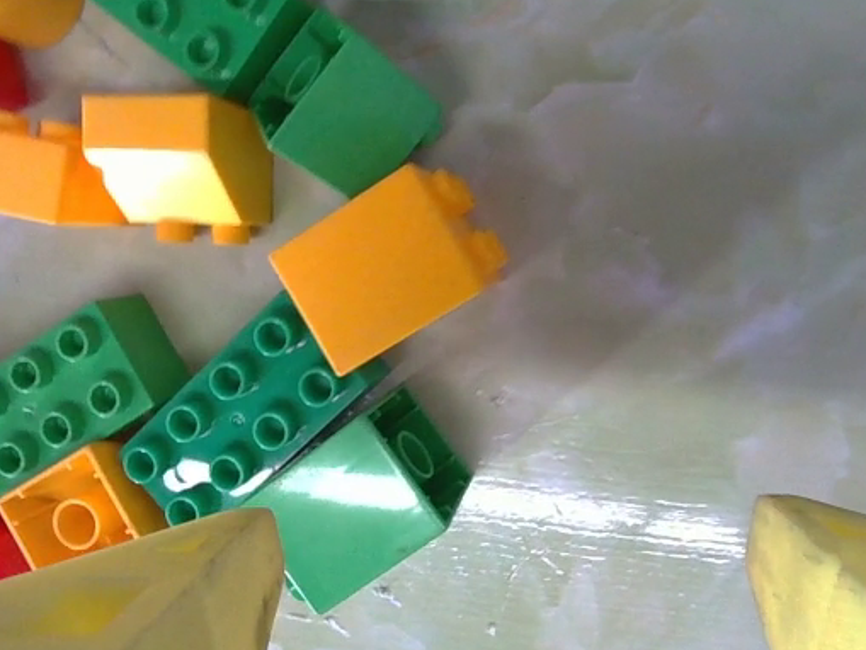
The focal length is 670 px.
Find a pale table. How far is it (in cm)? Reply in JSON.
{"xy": [771, 172], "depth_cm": 16.2}
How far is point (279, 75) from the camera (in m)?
0.17
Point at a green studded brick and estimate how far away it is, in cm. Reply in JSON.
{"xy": [363, 504], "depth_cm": 14.7}
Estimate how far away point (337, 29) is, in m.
0.16
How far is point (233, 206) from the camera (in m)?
0.16
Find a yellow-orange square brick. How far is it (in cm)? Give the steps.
Position in the image: (387, 264)
Edge pixels: (352, 199), (428, 324)
Size in pixels = sqrt((428 - 352)**2 + (324 - 199)**2) = 146 px
True size ~ 3.2 cm
Depth = focal length * true size / size in pixels = 670 * 3.2 / 146 = 14.7 cm
